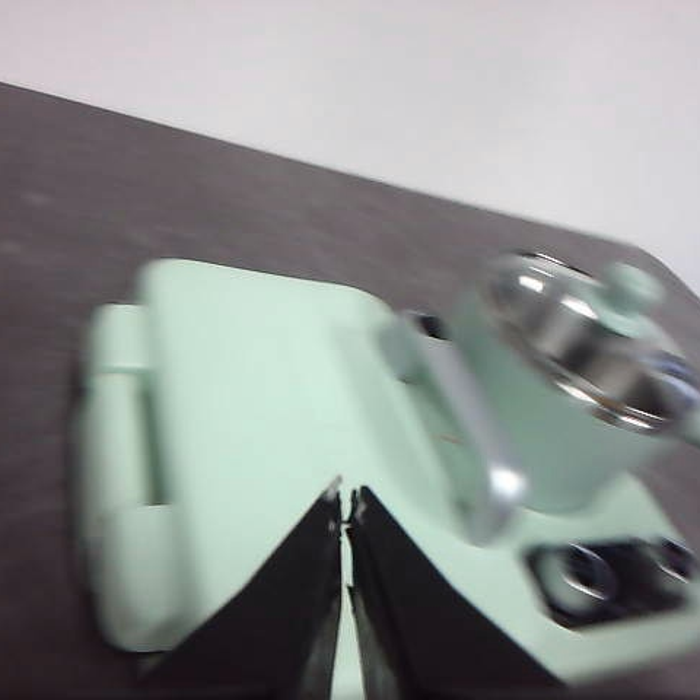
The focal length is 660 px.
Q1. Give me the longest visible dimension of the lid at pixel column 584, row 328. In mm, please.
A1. My estimate is 145 mm.

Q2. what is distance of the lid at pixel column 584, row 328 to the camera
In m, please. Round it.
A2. Looks like 0.39 m.

